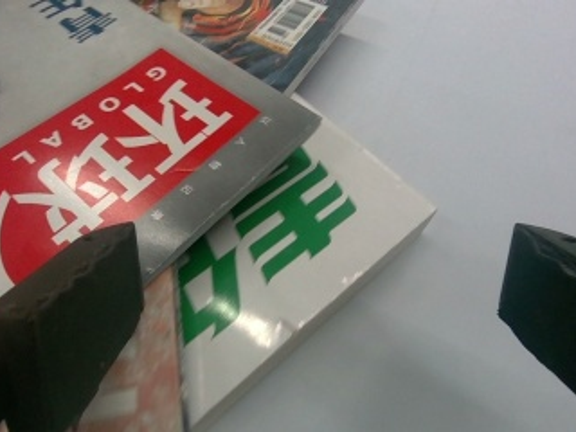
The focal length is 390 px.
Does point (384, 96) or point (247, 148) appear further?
point (384, 96)

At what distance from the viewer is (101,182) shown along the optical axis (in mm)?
99

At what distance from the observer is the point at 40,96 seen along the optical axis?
0.120 m

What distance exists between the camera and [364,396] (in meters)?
0.117

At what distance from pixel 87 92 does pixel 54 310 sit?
87 mm

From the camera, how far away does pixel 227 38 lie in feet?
0.529

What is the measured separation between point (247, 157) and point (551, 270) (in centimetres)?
7.5

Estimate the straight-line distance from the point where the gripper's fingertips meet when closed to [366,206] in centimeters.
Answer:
2.7

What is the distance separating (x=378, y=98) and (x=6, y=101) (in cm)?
14.5

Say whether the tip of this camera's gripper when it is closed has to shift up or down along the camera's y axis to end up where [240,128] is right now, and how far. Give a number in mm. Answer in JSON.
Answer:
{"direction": "up", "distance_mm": 31}

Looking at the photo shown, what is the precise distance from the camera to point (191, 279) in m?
0.115

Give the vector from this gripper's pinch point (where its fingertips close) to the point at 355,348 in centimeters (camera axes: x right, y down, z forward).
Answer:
(1.3, 3.6, 1.2)

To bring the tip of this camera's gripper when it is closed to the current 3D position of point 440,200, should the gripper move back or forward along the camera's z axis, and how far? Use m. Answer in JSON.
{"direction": "forward", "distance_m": 0.042}

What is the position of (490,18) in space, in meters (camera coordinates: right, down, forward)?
(0.113, -0.110, 0.218)

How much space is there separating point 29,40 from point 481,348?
19.0 centimetres

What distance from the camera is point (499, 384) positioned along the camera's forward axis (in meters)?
0.120

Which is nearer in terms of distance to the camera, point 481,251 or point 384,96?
point 481,251

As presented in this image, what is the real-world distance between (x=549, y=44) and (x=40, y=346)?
0.843 feet

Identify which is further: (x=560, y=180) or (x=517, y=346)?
(x=560, y=180)

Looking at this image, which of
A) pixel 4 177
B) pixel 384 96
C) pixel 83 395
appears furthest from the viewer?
pixel 384 96

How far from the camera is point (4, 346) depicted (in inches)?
2.14

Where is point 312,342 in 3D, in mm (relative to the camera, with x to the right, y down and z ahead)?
(8, 41, 125)

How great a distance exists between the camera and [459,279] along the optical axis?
0.451 feet

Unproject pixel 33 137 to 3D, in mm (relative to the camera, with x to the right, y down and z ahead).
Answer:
(-71, -22, 107)

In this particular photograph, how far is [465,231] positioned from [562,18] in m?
0.163

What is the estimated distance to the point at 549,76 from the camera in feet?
0.637

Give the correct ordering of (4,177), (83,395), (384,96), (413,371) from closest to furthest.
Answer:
(83,395), (4,177), (413,371), (384,96)
